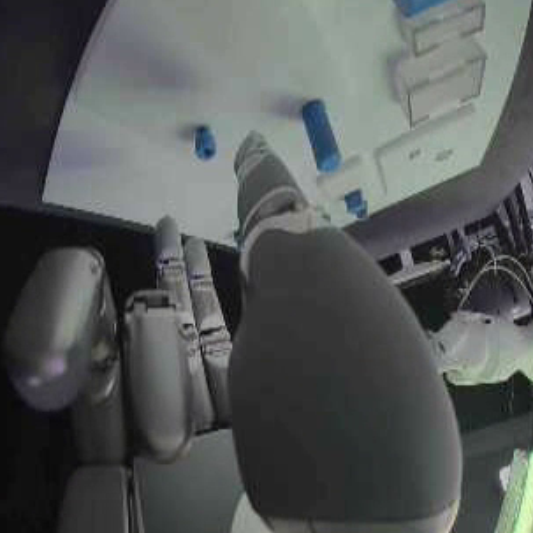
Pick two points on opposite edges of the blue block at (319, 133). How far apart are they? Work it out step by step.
Real size: about 4.0 cm
Opposite edges: (310, 103), (331, 170)
Size in pixels = sqrt((331 - 310)^2 + (170 - 103)^2) = 70 px
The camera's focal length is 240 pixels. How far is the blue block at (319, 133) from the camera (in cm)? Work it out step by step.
Depth = focal length * real size / size in pixels = 240 * 4.0 / 70 = 13.7 cm
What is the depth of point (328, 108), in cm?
15.0
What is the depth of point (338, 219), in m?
0.34
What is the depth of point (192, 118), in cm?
13.5
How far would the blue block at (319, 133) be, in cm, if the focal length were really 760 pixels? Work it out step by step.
Depth = focal length * real size / size in pixels = 760 * 4.0 / 70 = 43.4 cm
